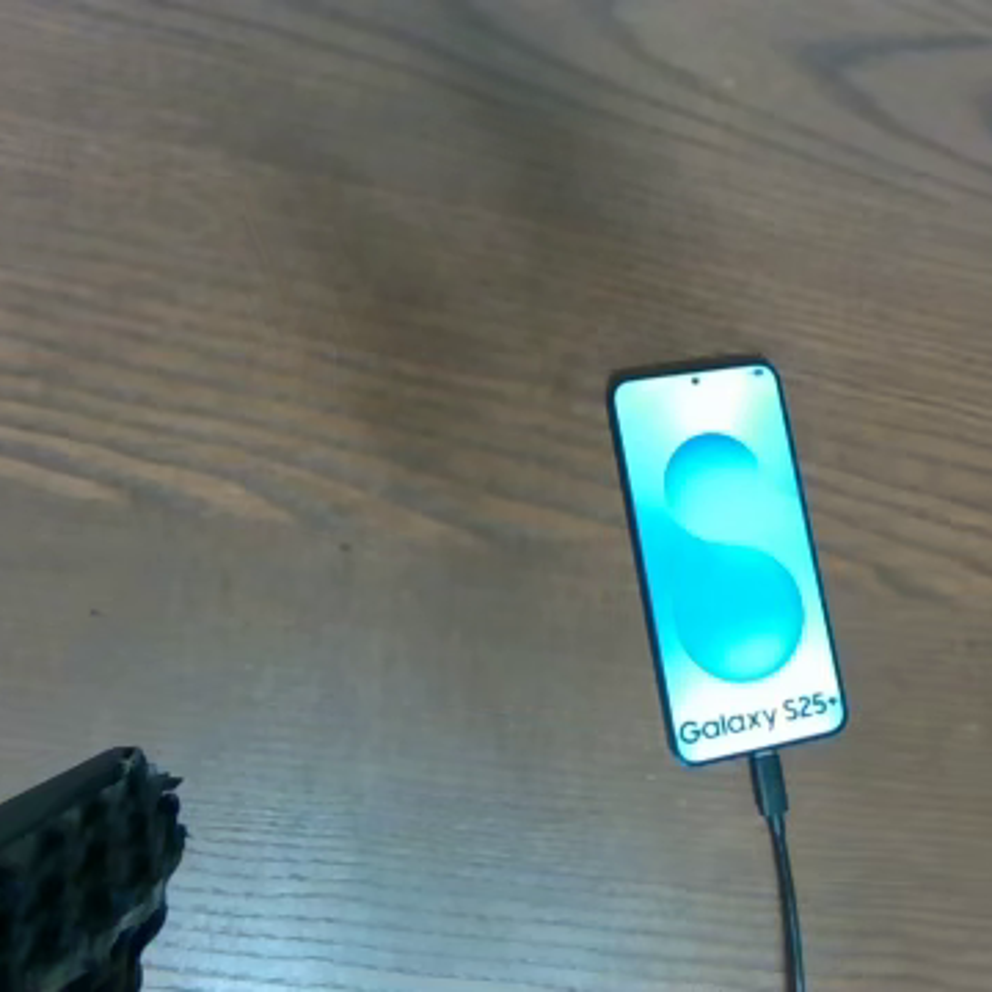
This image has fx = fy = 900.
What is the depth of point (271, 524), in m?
0.336
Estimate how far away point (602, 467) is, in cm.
36.8
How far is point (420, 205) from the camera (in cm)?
36.8
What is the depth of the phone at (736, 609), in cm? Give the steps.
Physical span ≈ 15.8 cm
Edges: (692, 364), (762, 749)
Span in the image = √((762 − 692)² + (749 − 364)²) = 391 px
Distance from the camera = focal length × physical span / span in the image = 900 × 15.8 / 391 = 36.4 cm
